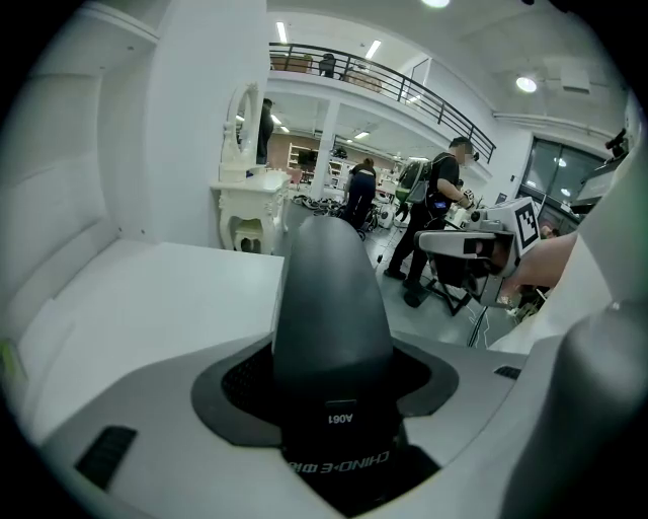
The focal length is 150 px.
How far into the scene is the spot at 267,205, counting from the camera? Answer: The distance between the lens and the spot at 267,205 is 0.95 m.
In this picture, how far from the camera is the spot at 455,305? Answer: The spot at 455,305 lies at roughly 1.39 m from the camera.
Depth of the spot at 241,186 from the viewer? Answer: Looking through the camera, the spot at 241,186 is about 0.86 m away.
How far is the spot at 250,128 away from the spot at 267,205? Answer: The direct distance between the spot at 250,128 and the spot at 267,205 works out to 0.92 m.
